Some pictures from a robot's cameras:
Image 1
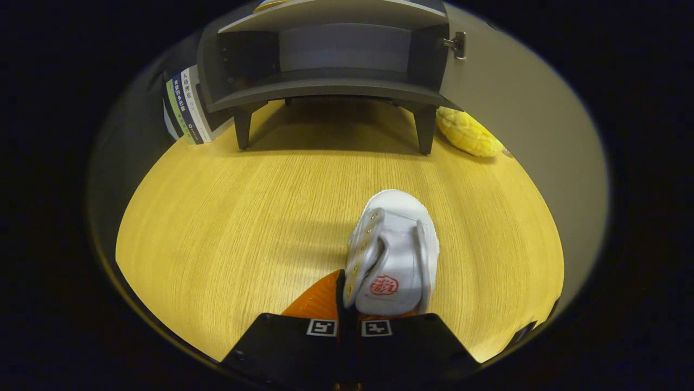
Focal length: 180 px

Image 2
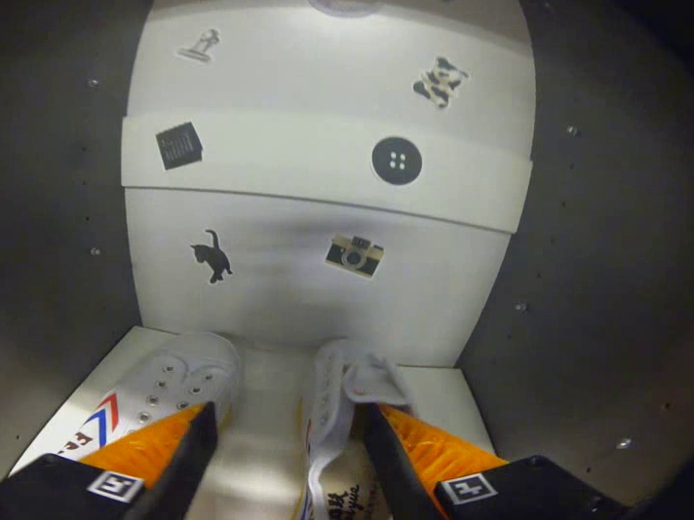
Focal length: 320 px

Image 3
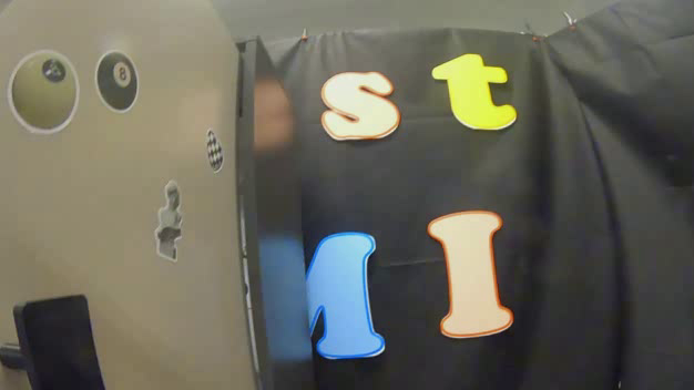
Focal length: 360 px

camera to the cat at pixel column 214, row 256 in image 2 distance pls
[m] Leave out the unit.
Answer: 0.266
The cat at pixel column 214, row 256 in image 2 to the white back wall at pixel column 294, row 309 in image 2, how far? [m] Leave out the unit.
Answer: 0.092
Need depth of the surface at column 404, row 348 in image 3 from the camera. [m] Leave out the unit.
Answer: 0.732
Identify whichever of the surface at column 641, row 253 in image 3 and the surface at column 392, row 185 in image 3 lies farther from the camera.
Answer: surface at column 392, row 185 in image 3
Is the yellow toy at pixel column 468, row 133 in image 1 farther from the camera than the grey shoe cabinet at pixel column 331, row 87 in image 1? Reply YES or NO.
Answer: YES
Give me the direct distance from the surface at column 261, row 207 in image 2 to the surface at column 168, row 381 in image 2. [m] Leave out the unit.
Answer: 0.173
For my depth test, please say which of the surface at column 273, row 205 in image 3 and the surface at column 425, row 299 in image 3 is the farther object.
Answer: surface at column 425, row 299 in image 3
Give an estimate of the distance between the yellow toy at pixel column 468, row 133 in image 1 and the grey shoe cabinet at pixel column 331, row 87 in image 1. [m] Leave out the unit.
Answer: 0.261
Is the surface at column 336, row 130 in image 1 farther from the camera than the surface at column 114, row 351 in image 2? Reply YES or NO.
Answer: YES
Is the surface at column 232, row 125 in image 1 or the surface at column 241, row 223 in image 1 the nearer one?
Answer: surface at column 241, row 223 in image 1
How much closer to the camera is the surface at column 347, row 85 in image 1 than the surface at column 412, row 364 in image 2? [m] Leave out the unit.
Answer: 0.143
